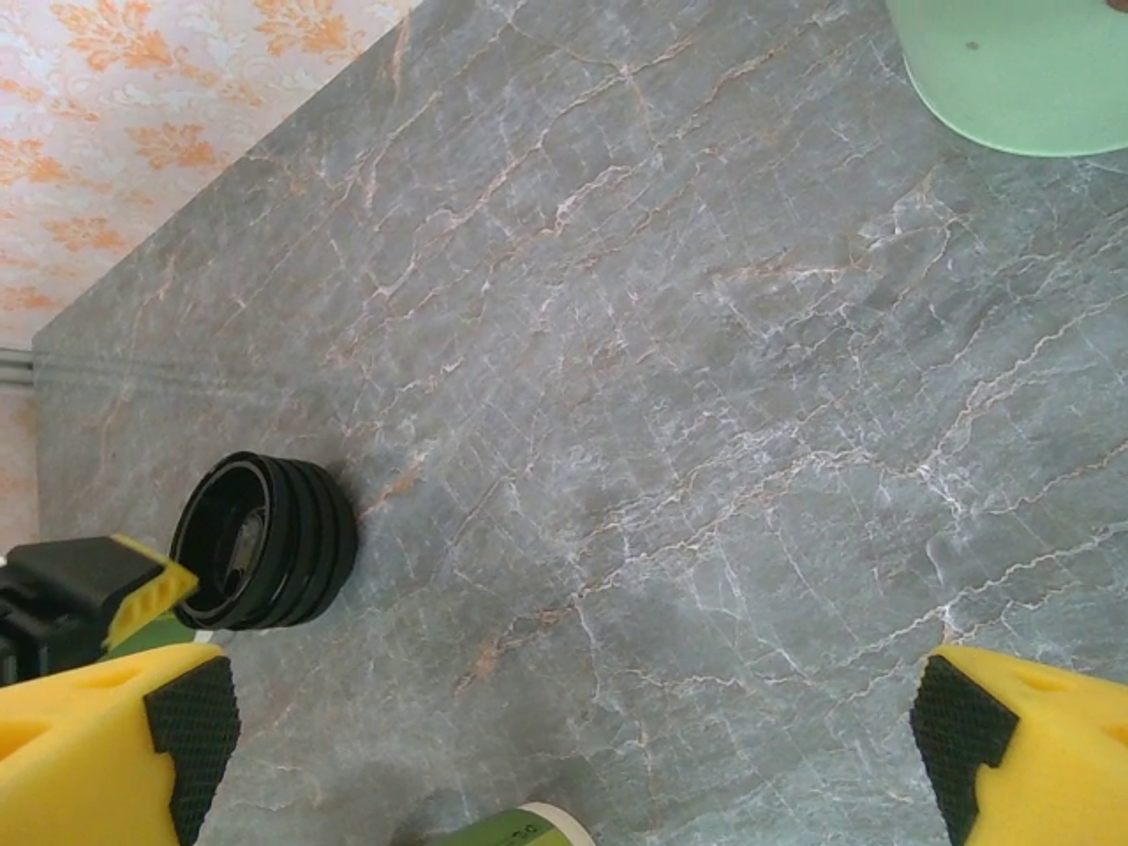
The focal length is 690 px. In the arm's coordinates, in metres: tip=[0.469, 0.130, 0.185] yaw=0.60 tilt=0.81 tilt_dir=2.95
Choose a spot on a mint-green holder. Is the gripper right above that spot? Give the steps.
Mint-green holder: pixel (1014, 71)
Where the gripper would land: (873, 561)
Offset right in the image ≈ 0.050 m
Offset up in the image ≈ 0.126 m
Image right, in the arm's axes = (cos(yaw), sin(yaw)) = (cos(0.60), sin(0.60)) = (0.825, 0.565)
Image up, in the arm's axes = (-sin(yaw), cos(yaw)) = (-0.565, 0.825)
Move = offset right × image right + offset up × image up = 0.050 × (0.825, 0.565) + 0.126 × (-0.565, 0.825) = (-0.030, 0.132) m
Target = tip + move = (0.469, 0.130) + (-0.030, 0.132) = (0.439, 0.262) m
Length of the move = √((-0.030)² + 0.132²) = 0.135 m
Lined up (within 0.02 m)? 0.135 ≥ 0.02, so no
